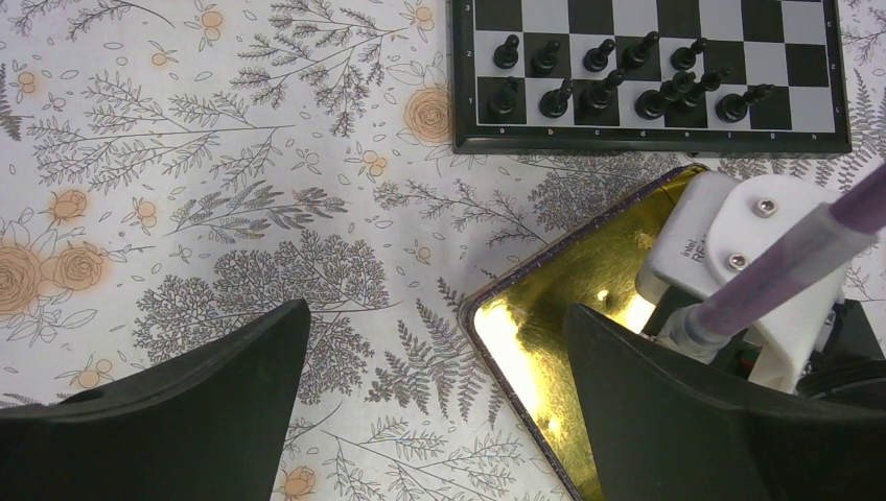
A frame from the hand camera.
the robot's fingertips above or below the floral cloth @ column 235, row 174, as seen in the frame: Below.
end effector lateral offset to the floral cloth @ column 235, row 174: Left: 0.13 m.
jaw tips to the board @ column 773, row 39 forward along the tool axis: 0.24 m.
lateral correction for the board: Right.
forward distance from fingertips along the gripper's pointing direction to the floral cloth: 0.14 m.
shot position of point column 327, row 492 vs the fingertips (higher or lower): Lower.
